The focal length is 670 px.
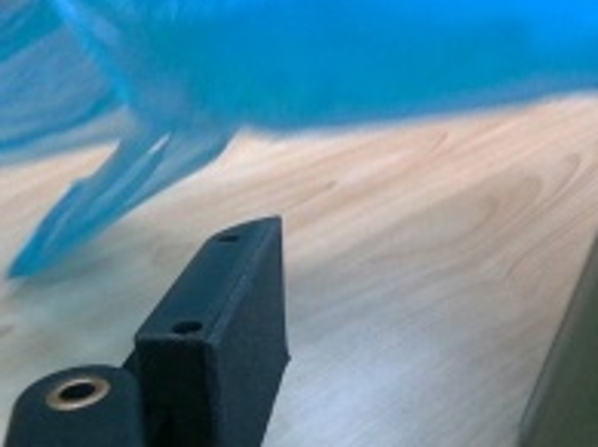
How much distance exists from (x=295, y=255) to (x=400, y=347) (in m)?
0.071

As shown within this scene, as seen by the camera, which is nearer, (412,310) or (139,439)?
(139,439)

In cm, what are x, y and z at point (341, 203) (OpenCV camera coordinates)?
(2.4, -1.1, 36.2)

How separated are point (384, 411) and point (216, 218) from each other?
0.439ft

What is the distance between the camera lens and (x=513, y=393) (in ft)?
0.910

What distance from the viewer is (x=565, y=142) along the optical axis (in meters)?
0.437

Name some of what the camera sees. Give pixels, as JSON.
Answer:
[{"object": "bag", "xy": [476, 22]}]

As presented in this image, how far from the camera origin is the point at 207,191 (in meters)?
0.358

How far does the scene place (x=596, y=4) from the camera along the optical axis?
4.50 inches

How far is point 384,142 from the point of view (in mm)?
412

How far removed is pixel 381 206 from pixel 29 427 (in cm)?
30.8

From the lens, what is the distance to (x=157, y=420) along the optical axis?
0.074m

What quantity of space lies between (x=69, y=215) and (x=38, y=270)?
0.112ft

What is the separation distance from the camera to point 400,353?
0.289m

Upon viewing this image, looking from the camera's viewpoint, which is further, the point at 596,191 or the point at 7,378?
the point at 596,191

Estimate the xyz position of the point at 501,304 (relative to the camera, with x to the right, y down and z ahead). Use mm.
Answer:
(100, 40, 317)

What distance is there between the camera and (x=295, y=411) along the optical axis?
0.262m

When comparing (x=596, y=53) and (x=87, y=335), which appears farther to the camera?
(x=87, y=335)
